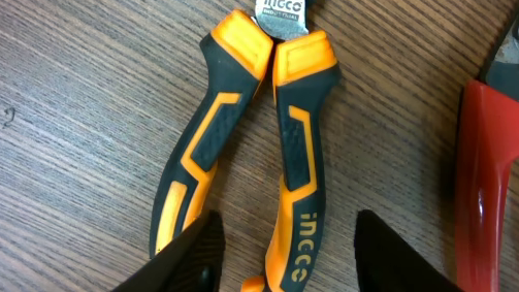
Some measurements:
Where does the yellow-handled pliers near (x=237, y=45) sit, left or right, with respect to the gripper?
left

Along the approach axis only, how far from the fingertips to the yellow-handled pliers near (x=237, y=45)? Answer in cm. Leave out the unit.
2.2

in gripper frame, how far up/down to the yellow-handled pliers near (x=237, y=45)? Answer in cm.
4.6 up

